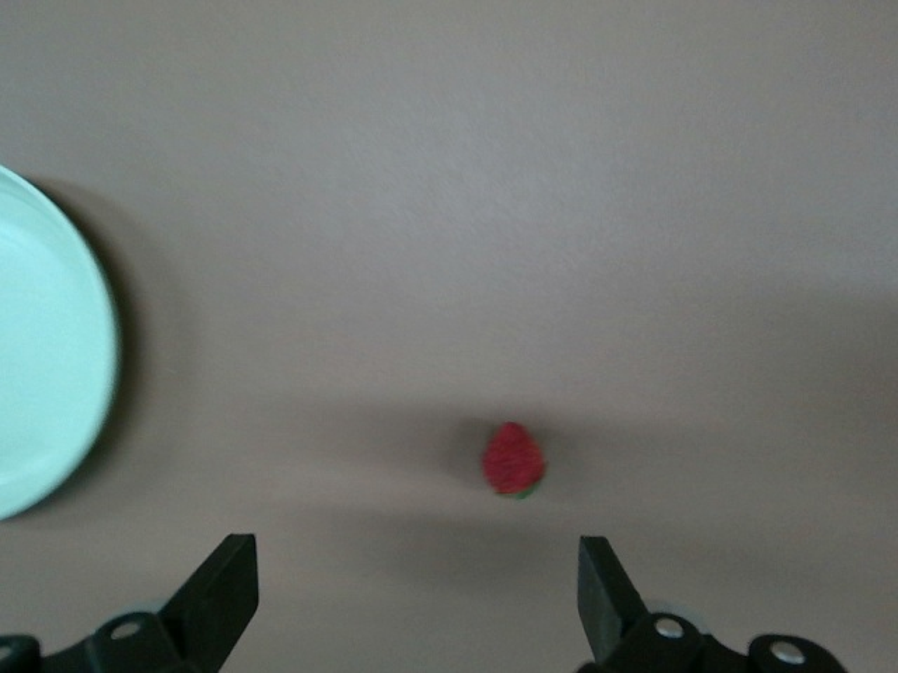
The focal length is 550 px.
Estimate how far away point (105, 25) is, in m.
0.287
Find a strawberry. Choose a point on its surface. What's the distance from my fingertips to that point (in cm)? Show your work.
Where the fingertips would meet: pixel (419, 548), depth ≈ 16.4 cm
Strawberry: pixel (515, 457), depth ≈ 26.6 cm
Ahead = object depth - fingertip depth = 26.6 - 16.4 = 10.2 cm
Right of the fingertips ≈ 4.1 cm
Down from the fingertips ≈ -0.6 cm
Distance = sqrt(ahead^2 + right^2 + down^2) = sqrt(10.2^2 + 4.1^2 + (-0.6)^2) = 11.0 cm
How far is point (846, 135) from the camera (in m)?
0.271
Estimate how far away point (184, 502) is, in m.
0.303
